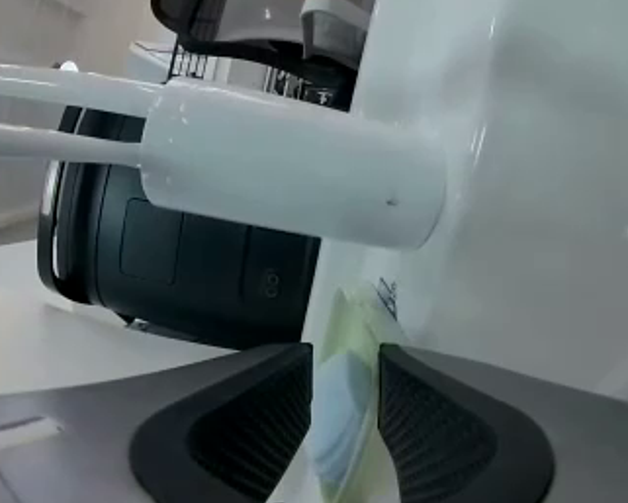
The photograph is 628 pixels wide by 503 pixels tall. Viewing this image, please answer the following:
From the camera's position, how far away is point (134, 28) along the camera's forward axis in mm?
3898

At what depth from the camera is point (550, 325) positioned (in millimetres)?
102

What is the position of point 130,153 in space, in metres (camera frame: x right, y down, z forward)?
(-0.072, -0.035, 0.102)

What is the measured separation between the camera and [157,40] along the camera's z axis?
4.139m

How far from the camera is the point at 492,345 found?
10.9 centimetres

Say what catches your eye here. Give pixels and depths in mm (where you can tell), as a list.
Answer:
- dish (347, 408)
- faucet spout (290, 173): 97 mm

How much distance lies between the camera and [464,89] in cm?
8.9

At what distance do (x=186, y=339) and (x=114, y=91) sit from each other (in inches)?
23.97

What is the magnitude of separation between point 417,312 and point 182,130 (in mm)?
113

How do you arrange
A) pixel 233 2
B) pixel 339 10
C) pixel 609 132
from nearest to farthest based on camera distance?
pixel 609 132
pixel 339 10
pixel 233 2

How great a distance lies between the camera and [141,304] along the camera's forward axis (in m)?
0.579

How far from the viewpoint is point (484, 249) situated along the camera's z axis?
0.098 m

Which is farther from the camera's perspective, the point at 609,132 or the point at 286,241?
the point at 286,241

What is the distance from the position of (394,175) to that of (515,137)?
0.045 meters

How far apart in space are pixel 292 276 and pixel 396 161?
48.2 cm

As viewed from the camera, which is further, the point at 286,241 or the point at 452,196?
the point at 286,241

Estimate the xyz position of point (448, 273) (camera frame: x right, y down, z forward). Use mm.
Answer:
(50, 9, 105)

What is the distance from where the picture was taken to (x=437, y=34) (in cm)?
10.0
